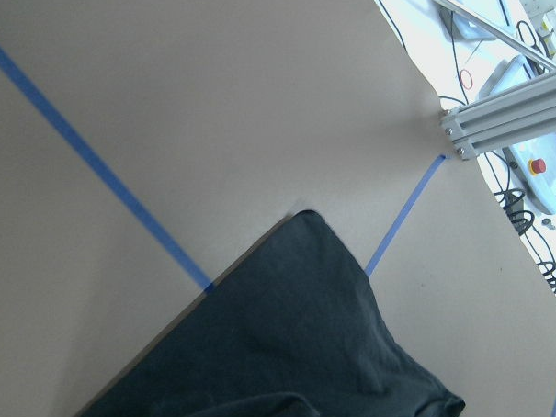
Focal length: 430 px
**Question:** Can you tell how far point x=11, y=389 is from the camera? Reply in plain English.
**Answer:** It's about 260 mm away.

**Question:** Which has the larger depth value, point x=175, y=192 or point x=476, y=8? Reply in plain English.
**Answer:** It would be point x=476, y=8.

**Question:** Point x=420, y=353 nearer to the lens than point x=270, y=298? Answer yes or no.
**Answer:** no

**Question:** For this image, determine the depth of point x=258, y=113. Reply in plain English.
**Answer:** The depth is 402 mm.

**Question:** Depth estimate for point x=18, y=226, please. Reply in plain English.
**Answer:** Depth: 278 mm.

